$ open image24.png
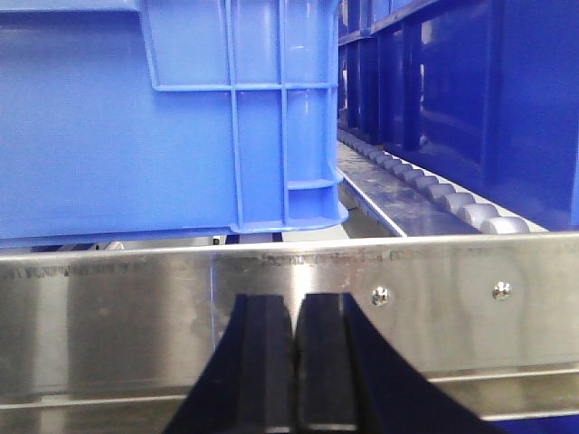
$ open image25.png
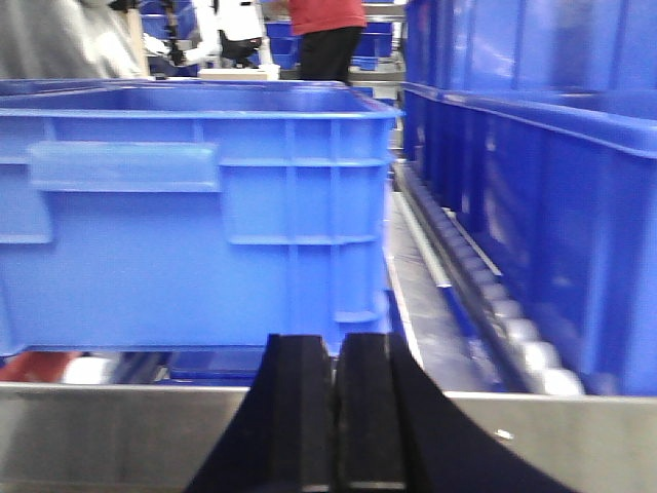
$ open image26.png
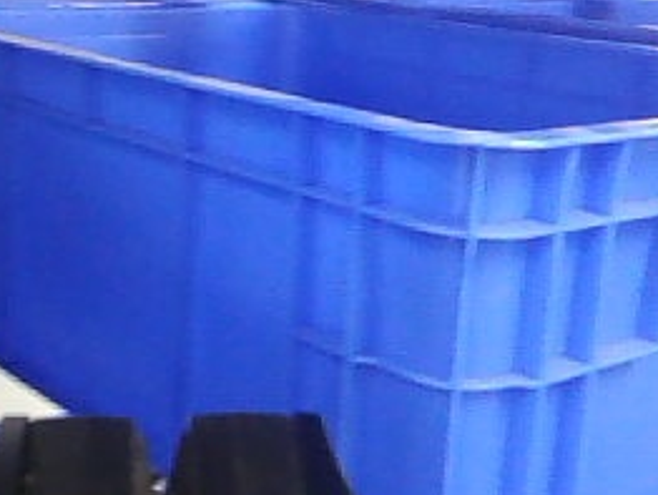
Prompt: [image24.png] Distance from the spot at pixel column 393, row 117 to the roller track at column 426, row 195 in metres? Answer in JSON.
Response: {"result_m": 0.196}

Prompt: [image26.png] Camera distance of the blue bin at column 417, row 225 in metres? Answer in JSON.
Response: {"result_m": 0.383}

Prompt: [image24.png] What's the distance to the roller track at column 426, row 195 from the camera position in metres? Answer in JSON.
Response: {"result_m": 0.417}

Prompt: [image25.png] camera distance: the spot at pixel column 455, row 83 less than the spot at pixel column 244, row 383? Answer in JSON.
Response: {"result": false}

